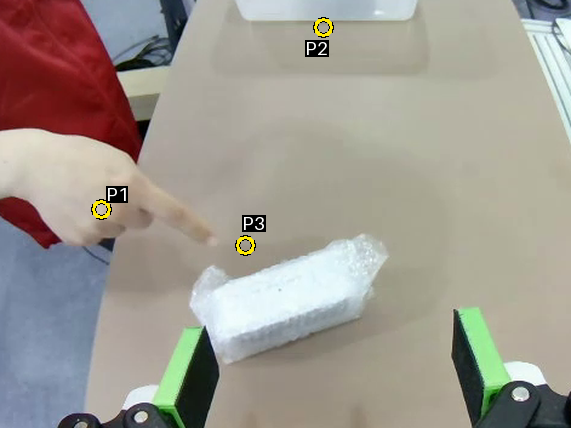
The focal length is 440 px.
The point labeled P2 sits 67.9 cm from the camera.
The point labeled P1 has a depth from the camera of 34.3 cm.
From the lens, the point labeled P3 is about 50.3 cm away.
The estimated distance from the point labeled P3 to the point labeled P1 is 19.6 cm.
